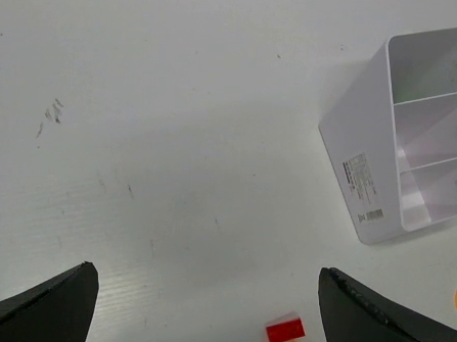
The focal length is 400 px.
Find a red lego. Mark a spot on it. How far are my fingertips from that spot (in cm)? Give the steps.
Where the fingertips would meet: pixel (206, 273), depth ≈ 14.9 cm
Red lego: pixel (286, 331), depth ≈ 36.2 cm
Forward = object depth − fingertip depth = 36.2 − 14.9 = 21.3 cm
Right of the fingertips ≈ 6.4 cm
Down from the fingertips ≈ 7.8 cm
Distance = √(forward² + right² + down²) = √(21.3² + 6.4² + 7.8²) = 23.6 cm
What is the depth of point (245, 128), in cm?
41.4
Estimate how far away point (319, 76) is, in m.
0.448
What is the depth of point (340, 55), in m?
0.461
